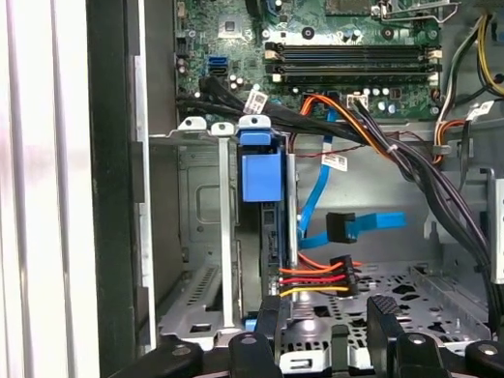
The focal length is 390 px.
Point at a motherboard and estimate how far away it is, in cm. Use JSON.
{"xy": [289, 14], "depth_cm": 35.5}
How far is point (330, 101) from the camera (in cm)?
31.8
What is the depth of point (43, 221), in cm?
36.2
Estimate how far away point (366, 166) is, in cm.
38.3
